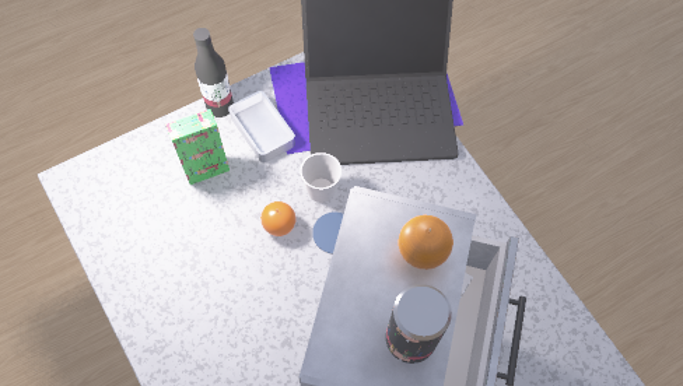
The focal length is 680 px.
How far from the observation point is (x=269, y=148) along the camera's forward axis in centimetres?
144.6

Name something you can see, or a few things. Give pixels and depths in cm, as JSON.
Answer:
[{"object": "bottle", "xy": [212, 76], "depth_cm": 135.9}, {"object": "box", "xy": [199, 146], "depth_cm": 130.3}, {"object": "laptop", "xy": [378, 74], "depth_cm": 151.7}, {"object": "tray", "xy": [262, 126], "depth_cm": 147.0}]

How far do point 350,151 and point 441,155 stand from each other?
7.56 inches

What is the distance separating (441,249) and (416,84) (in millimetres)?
731

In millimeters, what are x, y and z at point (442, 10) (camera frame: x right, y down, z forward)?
(212, -378, 1440)

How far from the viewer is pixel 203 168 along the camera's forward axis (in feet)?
4.512

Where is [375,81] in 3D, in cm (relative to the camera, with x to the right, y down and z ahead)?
(7.7, -24.4, 151.8)

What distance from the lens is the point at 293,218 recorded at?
132.6 cm

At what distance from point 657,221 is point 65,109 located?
2050mm

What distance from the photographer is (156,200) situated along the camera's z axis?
4.564 feet

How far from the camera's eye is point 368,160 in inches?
56.20

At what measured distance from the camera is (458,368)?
969 mm

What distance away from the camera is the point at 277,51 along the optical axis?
2.529 meters

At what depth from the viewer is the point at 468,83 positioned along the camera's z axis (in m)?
2.482
